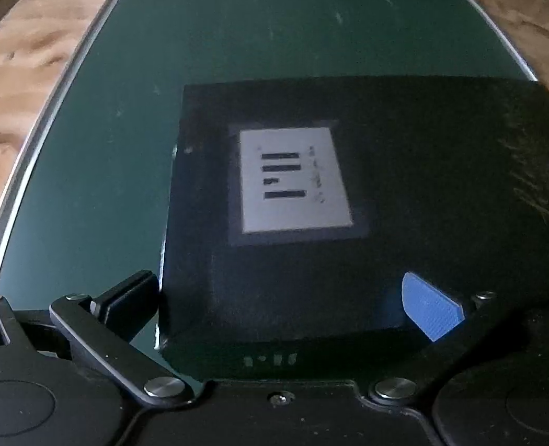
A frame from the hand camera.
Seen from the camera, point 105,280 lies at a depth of 22.6cm.
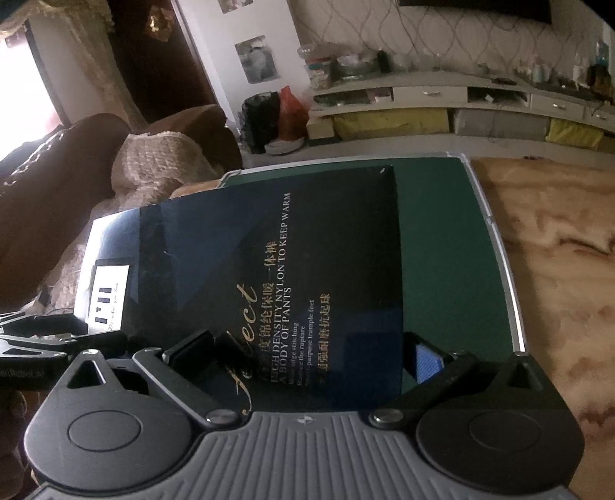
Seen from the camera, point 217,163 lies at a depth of 128.2cm.
